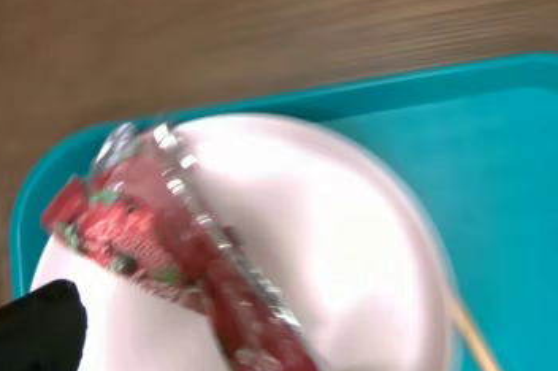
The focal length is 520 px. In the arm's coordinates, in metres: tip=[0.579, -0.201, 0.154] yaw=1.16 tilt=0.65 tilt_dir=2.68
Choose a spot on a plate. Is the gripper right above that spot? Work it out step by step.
Plate: pixel (325, 214)
Where the gripper would land: (317, 261)
Gap right in the picture ≈ 0.003 m
Gap up in the picture ≈ 0.021 m
Picture right, in the arm's axes = (cos(yaw), sin(yaw)) = (cos(1.16), sin(1.16)) = (0.399, 0.917)
Picture up, in the arm's axes = (-sin(yaw), cos(yaw)) = (-0.917, 0.399)
Move = gap right × picture right + gap up × picture up = 0.003 × (0.399, 0.917) + 0.021 × (-0.917, 0.399) = (-0.018, 0.011) m
Target = tip + move = (0.579, -0.201) + (-0.018, 0.011) = (0.561, -0.190) m
Length of the move = √((-0.018)² + 0.011²) = 0.021 m
Lined up (within 0.02 m)? 0.021 ≥ 0.02, so no
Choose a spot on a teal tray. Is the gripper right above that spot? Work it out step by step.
Teal tray: pixel (474, 127)
Where the gripper would land: (317, 261)
Gap right in the picture ≈ 0.077 m
Gap up in the picture ≈ 0.065 m
Picture right, in the arm's axes = (cos(yaw), sin(yaw)) = (cos(1.16), sin(1.16)) = (0.399, 0.917)
Picture up, in the arm's axes = (-sin(yaw), cos(yaw)) = (-0.917, 0.399)
Move = gap right × picture right + gap up × picture up = 0.077 × (0.399, 0.917) + 0.065 × (-0.917, 0.399) = (-0.029, 0.097) m
Target = tip + move = (0.579, -0.201) + (-0.029, 0.097) = (0.550, -0.104) m
Length of the move = √((-0.029)² + 0.097²) = 0.101 m
Lined up (within 0.02 m)? 0.101 ≥ 0.02, so no
